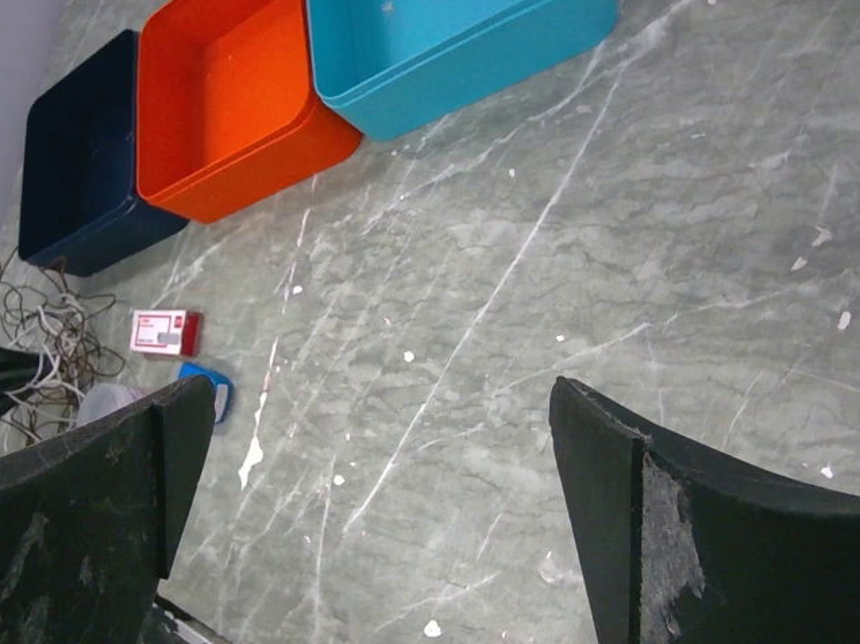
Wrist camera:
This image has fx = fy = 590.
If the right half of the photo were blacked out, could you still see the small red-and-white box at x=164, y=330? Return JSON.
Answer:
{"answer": "yes"}
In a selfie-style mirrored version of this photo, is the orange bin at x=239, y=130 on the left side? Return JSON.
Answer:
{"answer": "no"}
